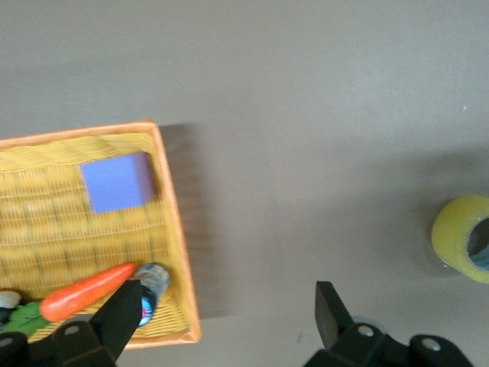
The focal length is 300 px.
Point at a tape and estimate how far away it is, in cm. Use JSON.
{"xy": [461, 227], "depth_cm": 37.5}
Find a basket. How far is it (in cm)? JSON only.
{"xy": [55, 244], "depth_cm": 42.1}
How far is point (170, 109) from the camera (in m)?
0.398
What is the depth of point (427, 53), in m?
0.390
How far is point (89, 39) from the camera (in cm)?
38.4
